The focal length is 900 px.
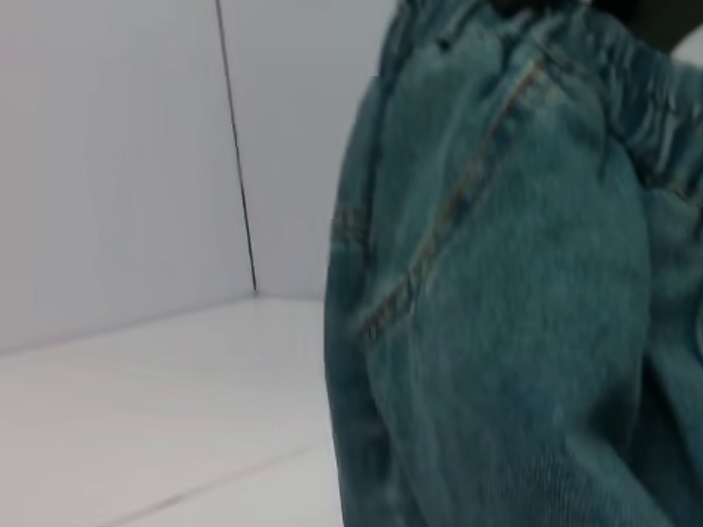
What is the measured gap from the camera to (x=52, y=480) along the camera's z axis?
58.1 cm

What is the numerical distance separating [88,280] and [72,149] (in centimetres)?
15.6

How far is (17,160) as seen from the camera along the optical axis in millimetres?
1035

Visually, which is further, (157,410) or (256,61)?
(256,61)

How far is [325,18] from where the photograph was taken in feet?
3.528

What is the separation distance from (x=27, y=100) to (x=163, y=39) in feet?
0.633

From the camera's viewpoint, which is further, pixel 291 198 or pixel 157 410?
pixel 291 198

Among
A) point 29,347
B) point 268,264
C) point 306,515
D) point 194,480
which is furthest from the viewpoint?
point 268,264

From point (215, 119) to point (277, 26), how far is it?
152mm

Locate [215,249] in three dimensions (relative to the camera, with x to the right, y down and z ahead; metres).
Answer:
(-0.180, -0.019, 1.202)

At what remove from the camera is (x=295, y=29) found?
3.647ft

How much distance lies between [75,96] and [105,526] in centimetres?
70.2

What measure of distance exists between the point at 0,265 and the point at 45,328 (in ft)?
0.292

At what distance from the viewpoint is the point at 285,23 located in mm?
1121

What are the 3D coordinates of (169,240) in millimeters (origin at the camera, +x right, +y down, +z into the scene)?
(-232, -30, 1159)

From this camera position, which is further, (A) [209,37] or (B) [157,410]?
(A) [209,37]

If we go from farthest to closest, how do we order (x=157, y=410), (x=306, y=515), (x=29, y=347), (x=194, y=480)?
(x=29, y=347), (x=157, y=410), (x=194, y=480), (x=306, y=515)

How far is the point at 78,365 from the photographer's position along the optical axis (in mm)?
942

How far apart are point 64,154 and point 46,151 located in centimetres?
2.1

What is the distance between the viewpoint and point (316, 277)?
3.810ft

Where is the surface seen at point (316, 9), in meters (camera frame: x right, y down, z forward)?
(-0.042, -0.304, 1.084)

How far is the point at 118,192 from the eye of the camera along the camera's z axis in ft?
3.649

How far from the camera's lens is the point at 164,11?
3.755 ft
